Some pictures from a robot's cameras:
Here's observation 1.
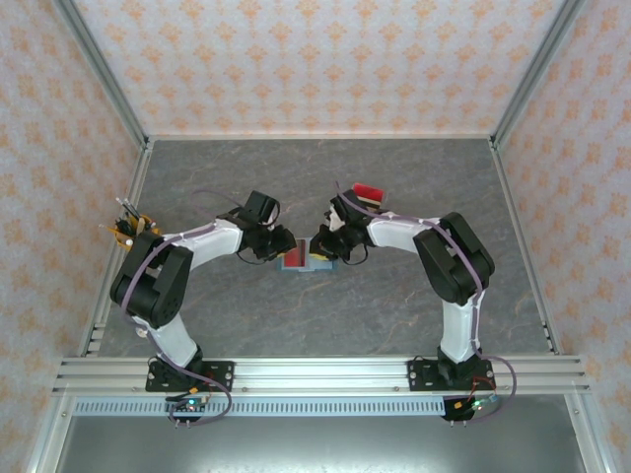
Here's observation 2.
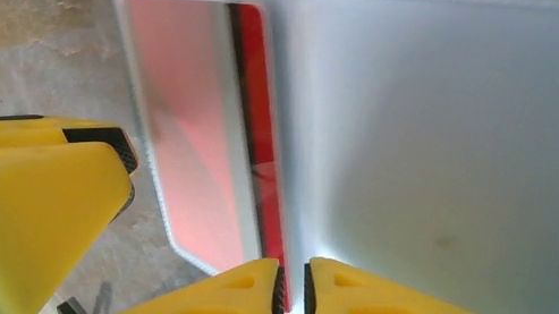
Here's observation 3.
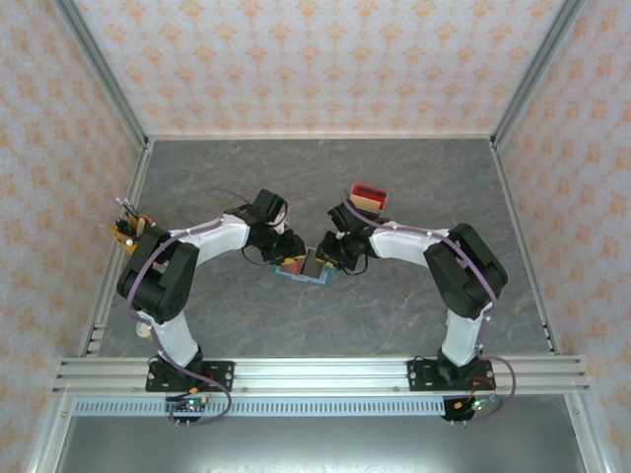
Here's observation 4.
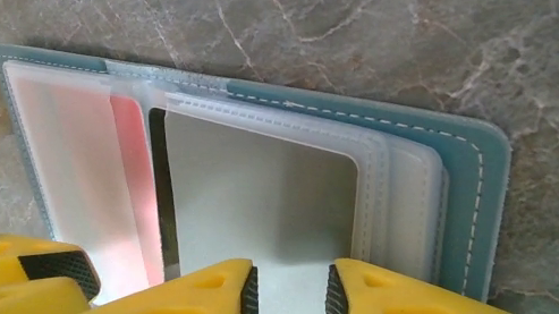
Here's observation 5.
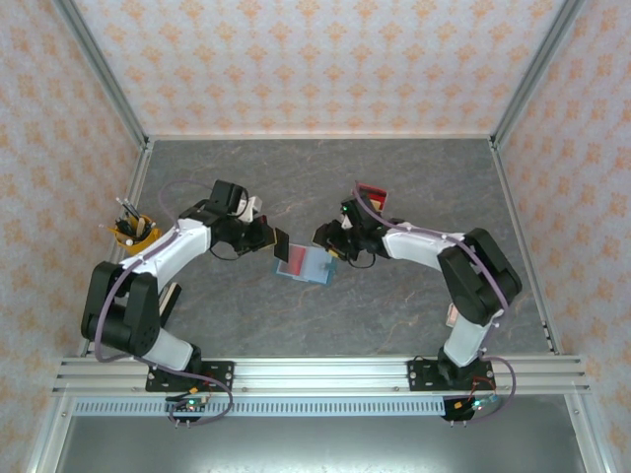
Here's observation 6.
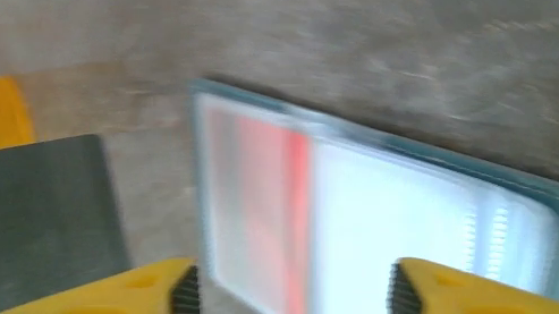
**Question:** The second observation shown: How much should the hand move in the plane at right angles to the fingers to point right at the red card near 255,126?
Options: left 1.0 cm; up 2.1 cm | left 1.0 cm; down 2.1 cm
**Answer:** left 1.0 cm; up 2.1 cm

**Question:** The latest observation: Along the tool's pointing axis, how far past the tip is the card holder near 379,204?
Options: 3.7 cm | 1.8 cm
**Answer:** 3.7 cm

